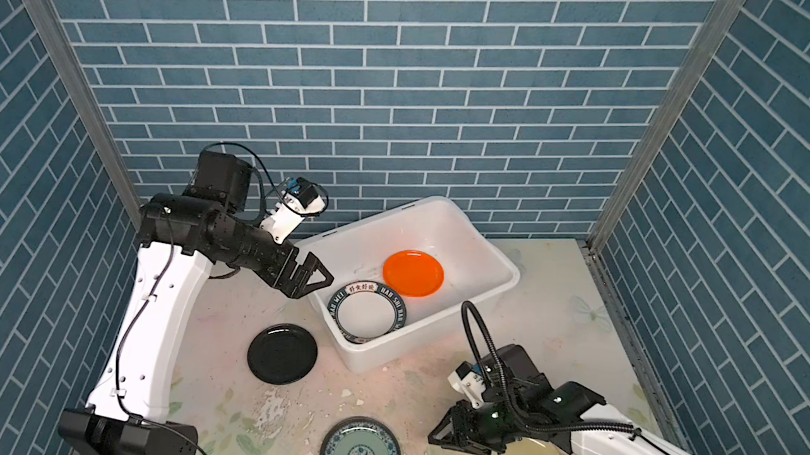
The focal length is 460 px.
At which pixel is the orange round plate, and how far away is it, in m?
(410, 273), 1.153 m
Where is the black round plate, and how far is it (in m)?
(278, 353), 0.994 m
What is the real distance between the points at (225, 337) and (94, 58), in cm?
61.1
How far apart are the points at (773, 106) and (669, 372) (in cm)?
53.2
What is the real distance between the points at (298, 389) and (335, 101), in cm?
60.4
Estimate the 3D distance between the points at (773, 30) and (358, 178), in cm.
77.8
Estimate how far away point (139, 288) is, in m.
0.472
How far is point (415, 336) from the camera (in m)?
0.886
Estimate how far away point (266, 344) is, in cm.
101.8
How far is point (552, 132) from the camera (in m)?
1.026
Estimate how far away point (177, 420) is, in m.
0.925
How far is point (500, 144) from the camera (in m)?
1.048
